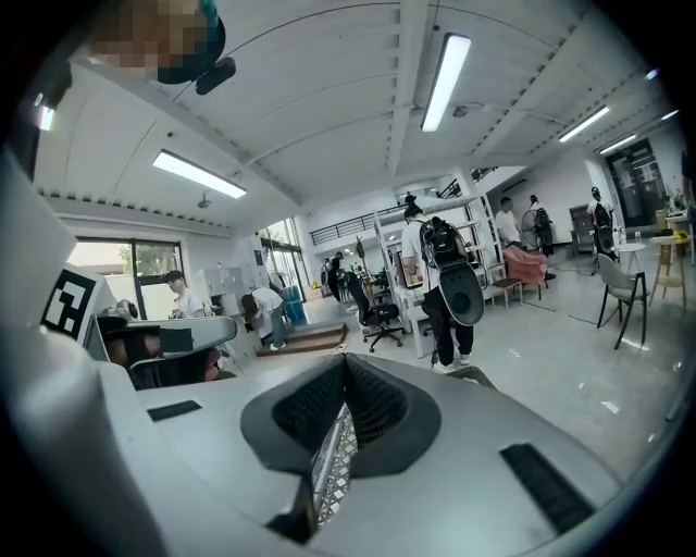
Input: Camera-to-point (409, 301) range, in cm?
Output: Point (409, 301) sits about 166 cm away.
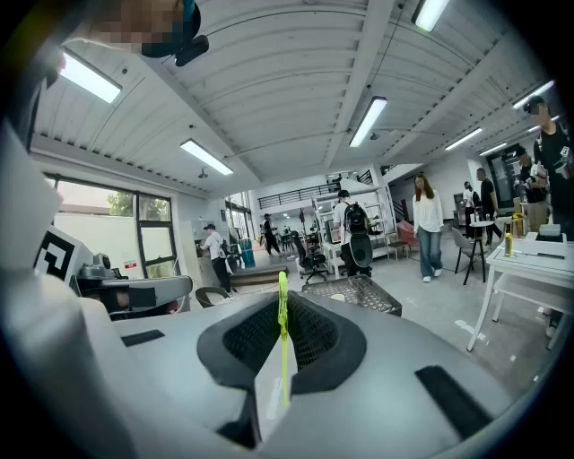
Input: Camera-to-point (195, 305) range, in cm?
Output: Point (195, 305) sits about 208 cm away.
